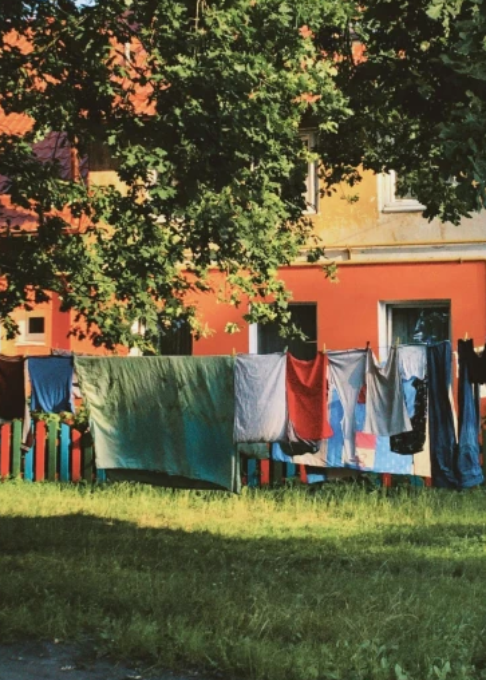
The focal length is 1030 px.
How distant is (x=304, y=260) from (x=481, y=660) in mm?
11873

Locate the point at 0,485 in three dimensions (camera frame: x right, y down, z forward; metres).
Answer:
(-3.46, 2.07, 14.84)

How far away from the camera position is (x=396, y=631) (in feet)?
20.2

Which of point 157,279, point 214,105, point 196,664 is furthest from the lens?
point 157,279

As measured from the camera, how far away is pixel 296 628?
6265 millimetres

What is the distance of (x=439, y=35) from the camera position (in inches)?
280

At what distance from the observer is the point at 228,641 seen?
232 inches

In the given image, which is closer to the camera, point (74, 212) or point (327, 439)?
point (74, 212)

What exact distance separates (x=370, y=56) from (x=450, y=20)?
1976 millimetres

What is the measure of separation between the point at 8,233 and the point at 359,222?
827 cm

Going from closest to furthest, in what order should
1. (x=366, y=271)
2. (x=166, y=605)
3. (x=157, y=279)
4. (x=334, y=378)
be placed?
1. (x=166, y=605)
2. (x=157, y=279)
3. (x=334, y=378)
4. (x=366, y=271)

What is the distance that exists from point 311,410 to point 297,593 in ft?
16.8

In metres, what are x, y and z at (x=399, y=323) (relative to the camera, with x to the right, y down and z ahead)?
(2.57, -0.28, 16.85)

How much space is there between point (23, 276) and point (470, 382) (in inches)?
213

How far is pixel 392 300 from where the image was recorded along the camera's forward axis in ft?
54.4

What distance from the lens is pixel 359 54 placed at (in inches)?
658

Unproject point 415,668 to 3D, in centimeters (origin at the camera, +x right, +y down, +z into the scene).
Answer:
(90, 172, 540)

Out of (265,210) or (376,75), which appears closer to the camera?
(376,75)

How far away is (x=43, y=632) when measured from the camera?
6482 mm

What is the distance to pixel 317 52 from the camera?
1087 centimetres

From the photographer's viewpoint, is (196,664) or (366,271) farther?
(366,271)

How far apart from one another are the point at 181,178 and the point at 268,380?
3907 millimetres

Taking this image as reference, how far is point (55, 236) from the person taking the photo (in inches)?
393
